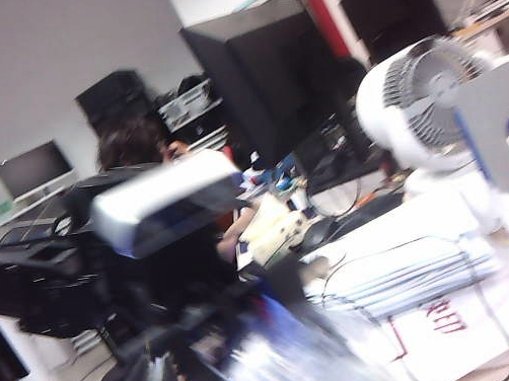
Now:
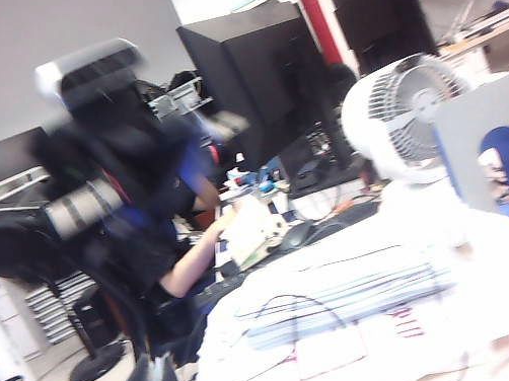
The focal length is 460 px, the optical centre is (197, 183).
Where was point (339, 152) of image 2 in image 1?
[356, 144]
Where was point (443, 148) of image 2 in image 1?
[467, 131]
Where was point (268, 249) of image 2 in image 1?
[290, 248]
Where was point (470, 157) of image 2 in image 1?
[498, 139]
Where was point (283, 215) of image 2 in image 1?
[303, 212]
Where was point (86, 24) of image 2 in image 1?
[91, 37]
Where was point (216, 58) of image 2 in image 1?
[223, 58]
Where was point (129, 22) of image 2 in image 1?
[133, 32]
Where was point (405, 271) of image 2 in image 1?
[439, 262]
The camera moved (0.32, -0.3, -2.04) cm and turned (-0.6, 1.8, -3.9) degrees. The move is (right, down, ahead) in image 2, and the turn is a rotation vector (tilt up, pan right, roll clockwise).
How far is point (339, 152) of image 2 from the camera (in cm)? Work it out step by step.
Same point in image 1: (356, 144)
Lens distortion: small
With the camera's turn undone = (356, 144) rotated by (0.6, -1.8, 3.9) degrees = (343, 150)
Parallax in x = 343 − 339 = 4 px, too small to triangulate
Estimated depth ≈ 127.6 cm
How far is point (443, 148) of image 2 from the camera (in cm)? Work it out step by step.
Same point in image 1: (467, 131)
Lens distortion: small
With the camera's turn undone = (467, 131) rotated by (0.6, -1.8, 3.9) degrees = (451, 145)
Parallax in x = 451 − 443 = 8 px, too small to triangulate
Estimated depth ≈ 68.2 cm
